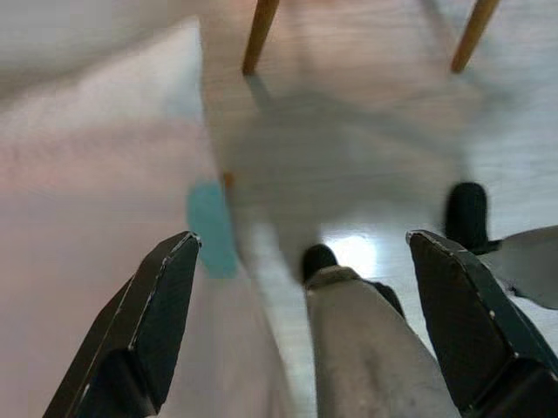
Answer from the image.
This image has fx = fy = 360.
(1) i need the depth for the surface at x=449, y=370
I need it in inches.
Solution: Approx. 3.3 in.
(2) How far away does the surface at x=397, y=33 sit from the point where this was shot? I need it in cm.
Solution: Approx. 58.2 cm.
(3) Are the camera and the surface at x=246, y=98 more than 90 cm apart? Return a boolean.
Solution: False
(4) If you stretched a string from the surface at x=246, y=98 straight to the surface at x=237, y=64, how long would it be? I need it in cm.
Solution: Approx. 5.6 cm.
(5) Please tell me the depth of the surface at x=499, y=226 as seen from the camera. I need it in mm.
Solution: Approx. 608 mm.
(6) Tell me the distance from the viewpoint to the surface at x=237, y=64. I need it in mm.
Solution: Approx. 584 mm.
